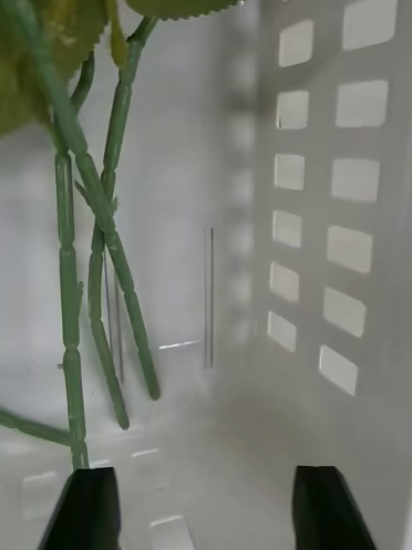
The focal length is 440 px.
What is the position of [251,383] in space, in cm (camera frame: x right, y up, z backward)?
(2.5, -5.8, -23.6)

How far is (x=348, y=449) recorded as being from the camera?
17.5cm

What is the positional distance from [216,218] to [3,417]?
5.26 inches

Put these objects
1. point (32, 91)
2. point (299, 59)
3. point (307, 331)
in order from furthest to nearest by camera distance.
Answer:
point (307, 331)
point (299, 59)
point (32, 91)

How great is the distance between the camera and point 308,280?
0.188 meters

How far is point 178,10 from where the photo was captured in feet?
0.429

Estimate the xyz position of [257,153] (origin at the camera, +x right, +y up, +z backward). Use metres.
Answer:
(0.024, 0.057, -0.204)

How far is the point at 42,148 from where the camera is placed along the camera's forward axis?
173 mm

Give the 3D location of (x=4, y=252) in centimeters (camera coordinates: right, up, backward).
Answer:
(-8.4, 0.9, -17.8)

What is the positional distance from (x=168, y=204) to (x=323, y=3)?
98 millimetres

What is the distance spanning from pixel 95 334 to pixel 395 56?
16.0 cm

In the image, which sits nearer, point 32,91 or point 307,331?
point 32,91

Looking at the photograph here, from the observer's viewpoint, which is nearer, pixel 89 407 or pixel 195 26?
pixel 195 26

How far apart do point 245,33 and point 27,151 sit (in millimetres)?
106

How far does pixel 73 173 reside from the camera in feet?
0.580

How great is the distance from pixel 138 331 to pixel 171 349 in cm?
2.1

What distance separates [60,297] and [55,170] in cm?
5.6

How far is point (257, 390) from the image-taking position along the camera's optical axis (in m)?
0.231

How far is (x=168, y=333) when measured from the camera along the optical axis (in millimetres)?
216

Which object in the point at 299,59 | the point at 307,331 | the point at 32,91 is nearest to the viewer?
the point at 32,91

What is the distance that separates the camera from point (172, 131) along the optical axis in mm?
188

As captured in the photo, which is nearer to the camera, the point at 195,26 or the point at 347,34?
the point at 347,34

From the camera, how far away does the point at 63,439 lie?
20.8 cm
